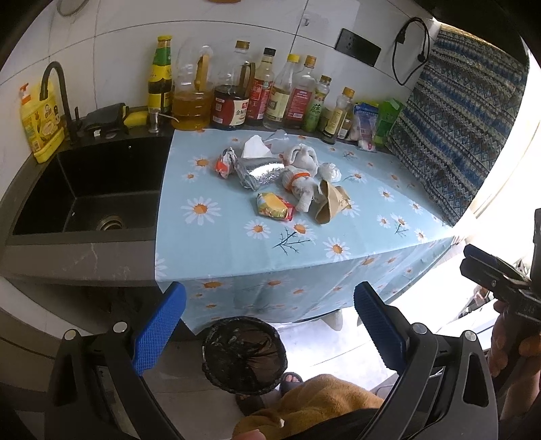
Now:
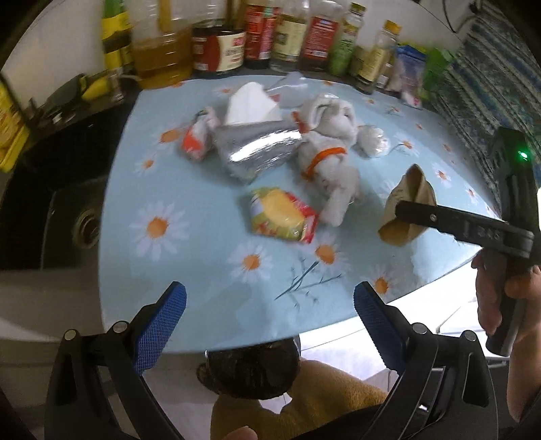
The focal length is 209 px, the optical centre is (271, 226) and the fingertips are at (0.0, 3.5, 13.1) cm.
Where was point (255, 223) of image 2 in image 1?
[260, 208]
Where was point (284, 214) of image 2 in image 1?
[276, 204]
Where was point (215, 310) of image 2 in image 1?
[237, 252]
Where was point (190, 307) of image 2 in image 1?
[222, 251]
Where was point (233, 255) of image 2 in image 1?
[247, 225]
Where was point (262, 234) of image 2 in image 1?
[264, 214]
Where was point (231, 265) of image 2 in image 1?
[246, 230]
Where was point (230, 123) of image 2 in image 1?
[244, 157]
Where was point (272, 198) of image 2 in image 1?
[269, 196]
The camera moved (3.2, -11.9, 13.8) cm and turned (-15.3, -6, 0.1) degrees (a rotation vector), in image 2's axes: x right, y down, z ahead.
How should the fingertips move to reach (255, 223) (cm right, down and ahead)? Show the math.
Same point in image 1: (260, 208)
Lens distortion: small
Corrected for the turn = (260, 208) rotated by (15.3, 6, -0.1) degrees = (282, 149)
Disparity in y = 149 - 223 = -74 px
Pixels from centre = 149 - 226 = -77 px
Depth = (focal length × move down - pixels from centre × move ahead) / disparity = (209 × (-11.9) - (-77) × 13.8) / (-74) = (-2487.1 - (-1062.6)) / (-74) = -1424.5 / (-74) = 19.2 cm
Right of the camera = (x - centre x) × depth / focal length = (255 - 271) × 19.2 / 209 = -1.5 cm
Down from the camera = (y - centre y) × depth / focal length = (223 - 226) × 19.2 / 209 = -0.3 cm
Offset = (right, down, depth) - fingertips = (-1.5, -0.3, 19.2) - (0.0, 3.5, 13.1) = (-1.5, -3.8, 6.1) cm
Between the fingers? no
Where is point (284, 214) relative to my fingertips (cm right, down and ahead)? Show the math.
Same point in image 1: (276, 204)
Lens distortion: small
Corrected for the turn = (276, 204) rotated by (15.3, 6, -0.1) degrees = (299, 144)
Disparity in y = 144 - 214 = -70 px
Pixels from centre = 144 - 226 = -82 px
Depth = (focal length × move down - pixels from centre × move ahead) / disparity = (209 × (-11.9) - (-82) × 13.8) / (-70) = (-2487.1 - (-1131.6)) / (-70) = -1355.5 / (-70) = 19.4 cm
Right of the camera = (x - centre x) × depth / focal length = (284 - 271) × 19.4 / 209 = 1.2 cm
Down from the camera = (y - centre y) × depth / focal length = (214 - 226) × 19.4 / 209 = -1.1 cm
Offset = (right, down, depth) - fingertips = (1.2, -1.1, 19.4) - (0.0, 3.5, 13.1) = (1.2, -4.6, 6.3) cm
Between the fingers? no
